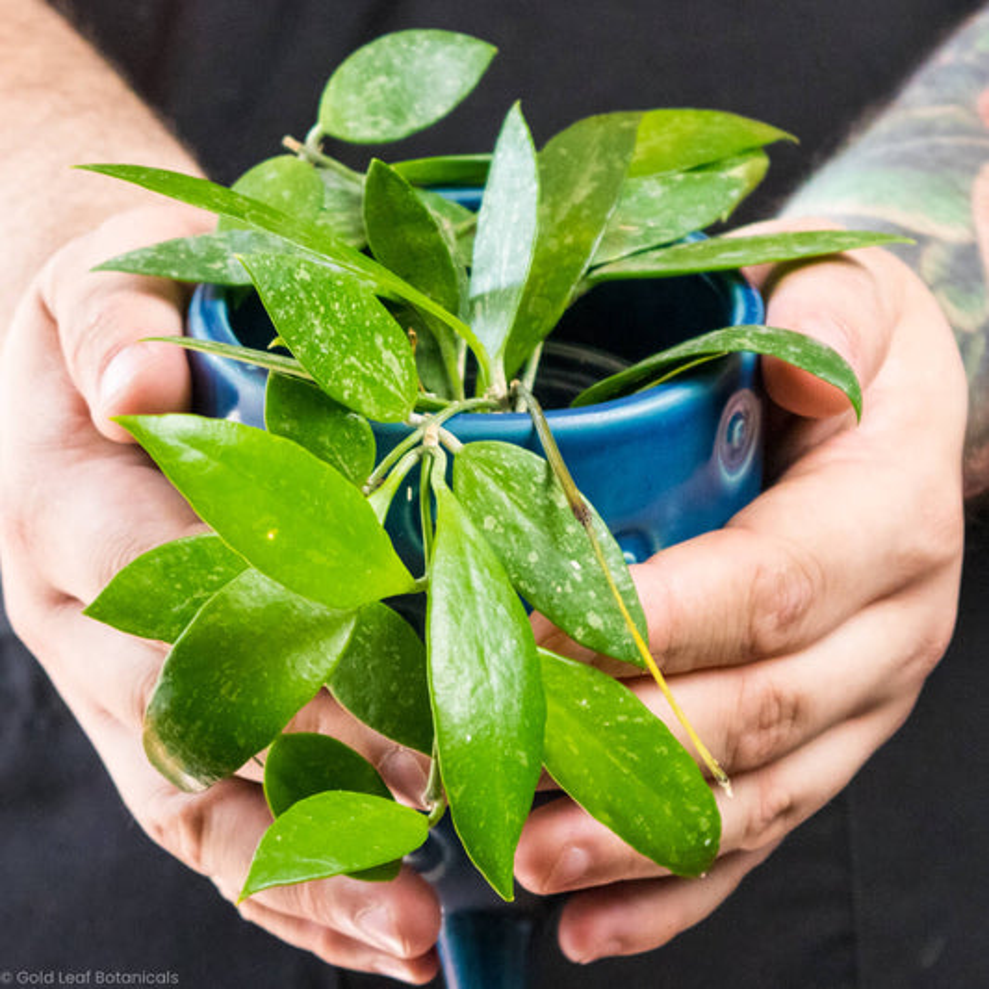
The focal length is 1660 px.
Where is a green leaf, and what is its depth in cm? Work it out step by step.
Pixel: (483, 691)
Edge pixels: (435, 472), (505, 899)
Size in the image = sqrt((505 - 435)^2 + (899 - 472)^2) = 433 px
Real size: about 7.2 cm
Distance from the camera = focal length * real size / size in the image = 1660 * 7.2 / 433 = 27.6 cm
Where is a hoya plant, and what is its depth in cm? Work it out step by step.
Pixel: (481, 507)
Edge pixels: (362, 871), (488, 47)
Size in the image = sqrt((488 - 362)^2 + (871 - 47)^2) = 834 px
Real size: about 15.1 cm
Distance from the camera = focal length * real size / size in the image = 1660 * 15.1 / 834 = 30.1 cm
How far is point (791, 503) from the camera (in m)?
0.390
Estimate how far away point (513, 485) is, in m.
0.300
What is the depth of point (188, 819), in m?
0.439
